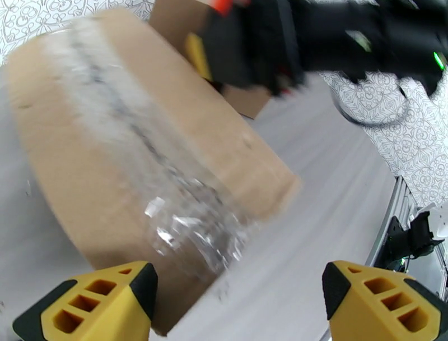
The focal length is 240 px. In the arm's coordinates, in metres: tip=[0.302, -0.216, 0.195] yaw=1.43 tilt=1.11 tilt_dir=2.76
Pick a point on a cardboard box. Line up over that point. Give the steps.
Cardboard box: at (97, 81)
Going straight down, the gripper lands at: (222, 281)
Gap right in the image ≈ -0.094 m
Gap up in the image ≈ 0.103 m
Image right, in the arm's axes = (cos(yaw), sin(yaw)) = (cos(1.43), sin(1.43)) = (0.140, 0.990)
Image up, in the arm's axes = (-sin(yaw), cos(yaw)) = (-0.990, 0.140)
Move = gap right · image right + gap up · image up = -0.094 · (0.140, 0.990) + 0.103 · (-0.990, 0.140) = (-0.115, -0.079) m
New position = tip + move = (0.302, -0.216) + (-0.115, -0.079) = (0.187, -0.295) m
Distance to move = √((-0.115)² + (-0.079)²) = 0.140 m
Lined up before moving (within 0.02 m)? 0.140 ≥ 0.02, so no
